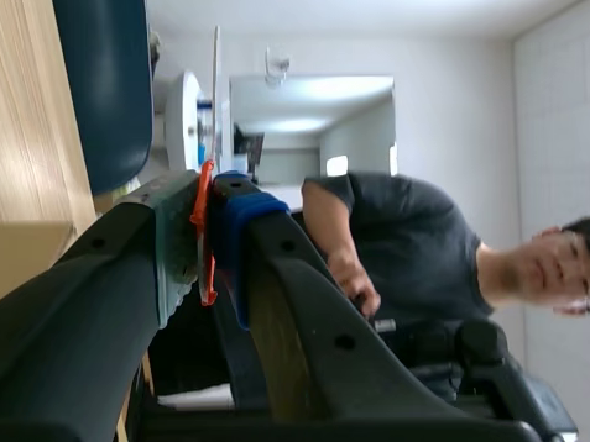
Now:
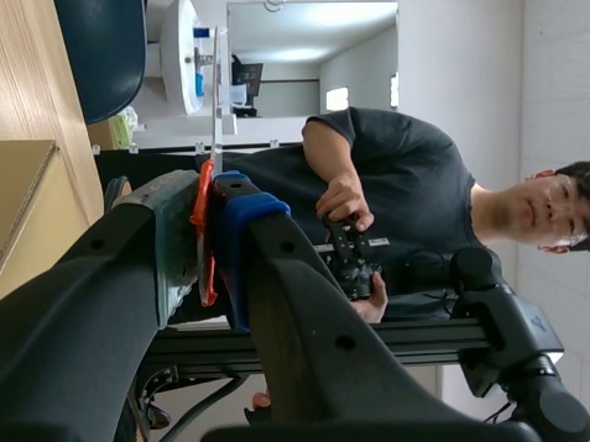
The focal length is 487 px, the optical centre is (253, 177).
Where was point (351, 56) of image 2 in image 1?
[350, 126]
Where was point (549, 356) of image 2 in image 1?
[563, 437]
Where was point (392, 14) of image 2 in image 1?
[388, 88]
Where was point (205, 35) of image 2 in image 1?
[208, 107]
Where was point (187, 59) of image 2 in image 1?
[190, 130]
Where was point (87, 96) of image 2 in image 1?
[95, 170]
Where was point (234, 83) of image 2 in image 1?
[235, 152]
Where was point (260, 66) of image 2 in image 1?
[261, 135]
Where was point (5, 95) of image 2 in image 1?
[20, 171]
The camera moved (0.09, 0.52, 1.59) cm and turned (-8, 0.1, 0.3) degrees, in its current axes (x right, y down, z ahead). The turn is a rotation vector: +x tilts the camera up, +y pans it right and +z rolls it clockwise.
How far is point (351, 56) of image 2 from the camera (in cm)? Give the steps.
In image 1: (350, 126)
Lens distortion: small
With the camera's turn undone = (350, 126) rotated by (8, -0.1, -0.3) degrees = (351, 55)
Disparity in y = 55 - 56 = -1 px, too small to triangulate
Estimated depth: about 316.9 cm
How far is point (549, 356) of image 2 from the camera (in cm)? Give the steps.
In image 1: (563, 437)
Lens distortion: too large to triangulate
Estimated depth: about 84.0 cm
